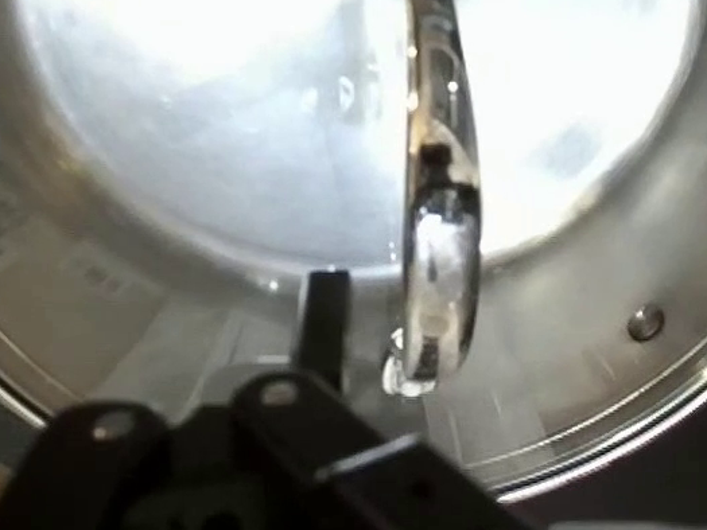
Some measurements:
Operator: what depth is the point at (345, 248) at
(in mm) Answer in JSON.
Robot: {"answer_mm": 370}
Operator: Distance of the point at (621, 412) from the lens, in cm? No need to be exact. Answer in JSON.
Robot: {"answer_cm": 28}
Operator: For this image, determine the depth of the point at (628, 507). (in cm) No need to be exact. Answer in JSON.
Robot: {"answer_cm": 47}
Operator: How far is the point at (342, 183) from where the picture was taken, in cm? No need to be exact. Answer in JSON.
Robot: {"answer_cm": 36}
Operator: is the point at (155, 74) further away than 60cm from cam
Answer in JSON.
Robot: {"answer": false}
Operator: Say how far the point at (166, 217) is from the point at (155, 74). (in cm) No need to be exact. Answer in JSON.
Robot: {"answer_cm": 5}
